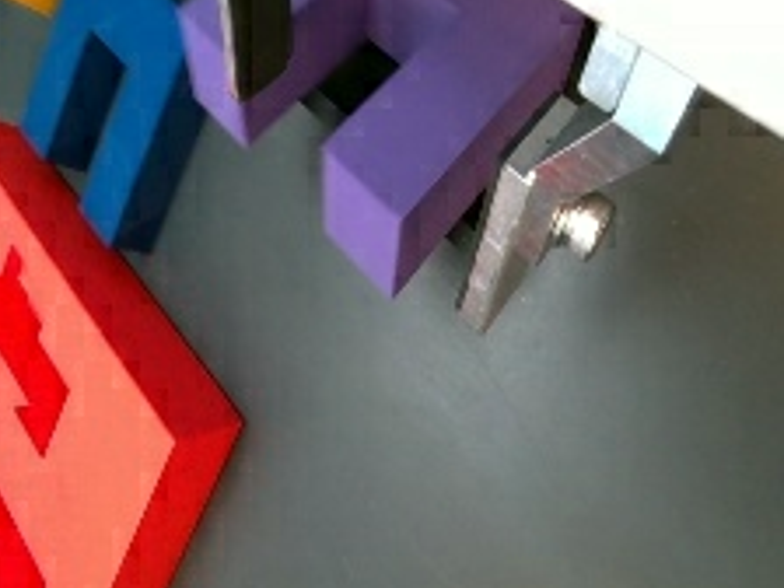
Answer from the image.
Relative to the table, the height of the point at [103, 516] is 53 mm.
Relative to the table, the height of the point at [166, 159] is 15 mm.
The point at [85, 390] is 53 mm above the table.
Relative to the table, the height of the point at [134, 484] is 53 mm.
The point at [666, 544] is 0 mm above the table.
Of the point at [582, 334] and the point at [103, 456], the point at [103, 456] is higher.
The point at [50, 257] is 52 mm above the table.
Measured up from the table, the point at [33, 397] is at 39 mm.
